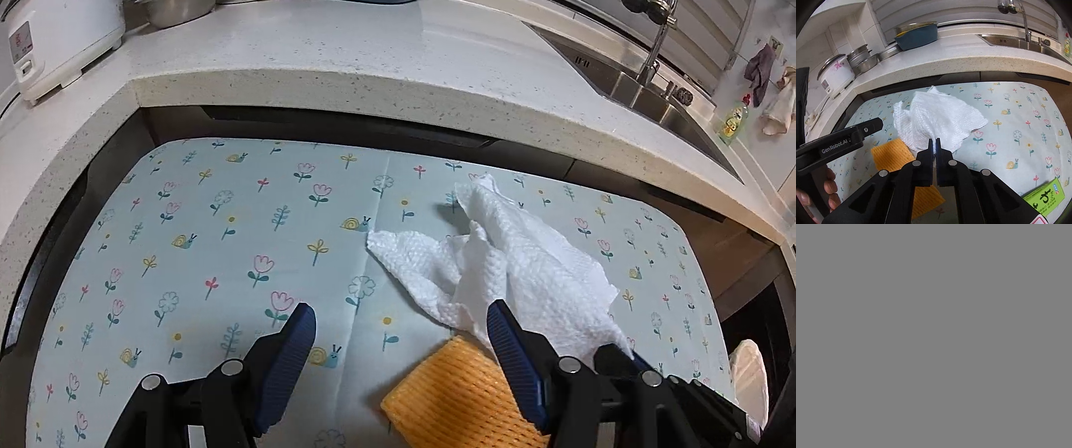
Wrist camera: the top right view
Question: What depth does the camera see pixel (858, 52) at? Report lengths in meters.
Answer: Roughly 0.535 m.

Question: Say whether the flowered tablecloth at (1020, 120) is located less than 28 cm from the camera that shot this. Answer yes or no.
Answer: Yes.

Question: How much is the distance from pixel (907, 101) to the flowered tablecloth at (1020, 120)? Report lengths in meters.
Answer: Roughly 0.263 m.

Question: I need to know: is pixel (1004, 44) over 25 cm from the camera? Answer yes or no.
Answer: Yes.

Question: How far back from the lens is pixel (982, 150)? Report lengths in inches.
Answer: Roughly 5.4 in.

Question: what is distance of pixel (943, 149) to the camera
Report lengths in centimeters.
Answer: Roughly 9.8 cm.

